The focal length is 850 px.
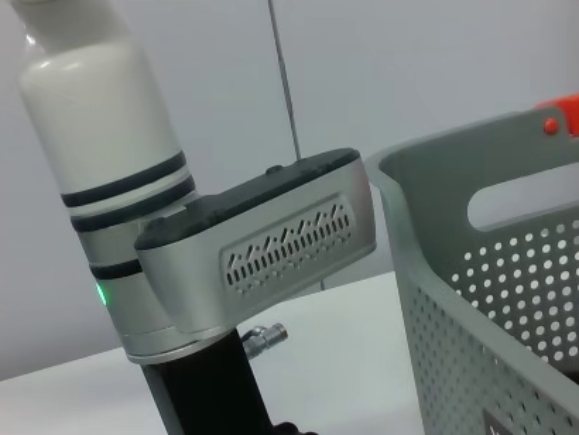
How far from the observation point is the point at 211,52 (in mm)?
747

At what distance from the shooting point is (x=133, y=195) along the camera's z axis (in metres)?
0.368

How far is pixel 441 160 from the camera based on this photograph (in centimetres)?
47.1

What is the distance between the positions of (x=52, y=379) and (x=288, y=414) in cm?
23.7

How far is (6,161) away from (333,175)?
1.450ft

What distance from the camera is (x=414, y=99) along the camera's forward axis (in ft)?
2.628

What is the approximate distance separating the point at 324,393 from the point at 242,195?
0.918 ft

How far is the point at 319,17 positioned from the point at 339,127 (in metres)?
0.100

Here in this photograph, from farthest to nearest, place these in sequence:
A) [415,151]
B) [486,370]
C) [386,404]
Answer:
1. [386,404]
2. [415,151]
3. [486,370]

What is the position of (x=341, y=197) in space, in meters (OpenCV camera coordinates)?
(0.023, -0.009, 0.384)

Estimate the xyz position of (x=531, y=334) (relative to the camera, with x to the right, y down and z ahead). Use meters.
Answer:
(0.147, 0.071, 0.524)

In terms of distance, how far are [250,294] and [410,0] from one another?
1.586 feet

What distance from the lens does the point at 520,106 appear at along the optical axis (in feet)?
2.711

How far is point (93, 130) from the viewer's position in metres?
0.363

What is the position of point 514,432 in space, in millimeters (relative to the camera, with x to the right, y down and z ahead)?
(87, 83, 331)

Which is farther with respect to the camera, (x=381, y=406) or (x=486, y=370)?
(x=381, y=406)

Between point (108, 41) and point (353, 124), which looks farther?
point (353, 124)

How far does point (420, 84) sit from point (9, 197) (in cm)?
38.3

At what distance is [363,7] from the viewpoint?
2.513ft

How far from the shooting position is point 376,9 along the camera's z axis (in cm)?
76.9

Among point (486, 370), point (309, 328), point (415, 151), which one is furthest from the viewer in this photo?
point (309, 328)

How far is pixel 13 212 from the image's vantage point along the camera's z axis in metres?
0.747

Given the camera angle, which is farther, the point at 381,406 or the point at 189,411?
the point at 381,406
